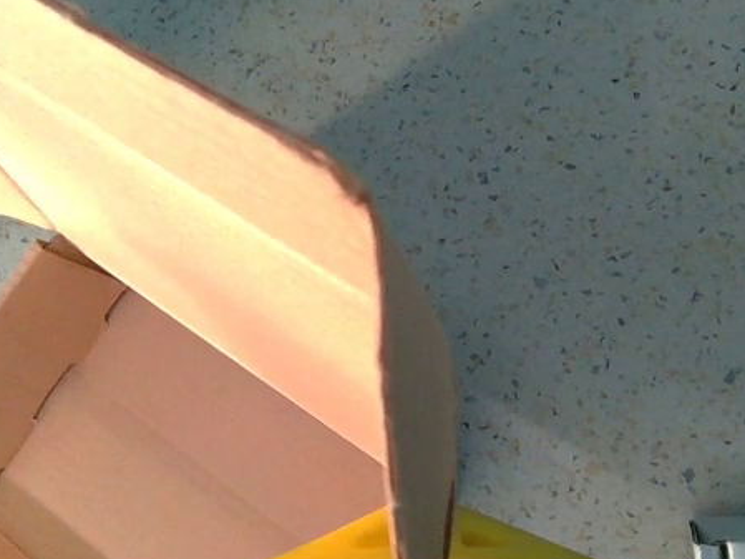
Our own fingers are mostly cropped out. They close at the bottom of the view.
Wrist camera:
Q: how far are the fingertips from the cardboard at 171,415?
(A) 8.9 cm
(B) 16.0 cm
B
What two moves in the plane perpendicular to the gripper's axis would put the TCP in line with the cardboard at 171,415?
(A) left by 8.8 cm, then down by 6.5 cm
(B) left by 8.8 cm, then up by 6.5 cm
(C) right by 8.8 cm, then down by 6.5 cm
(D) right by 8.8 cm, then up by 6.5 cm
A
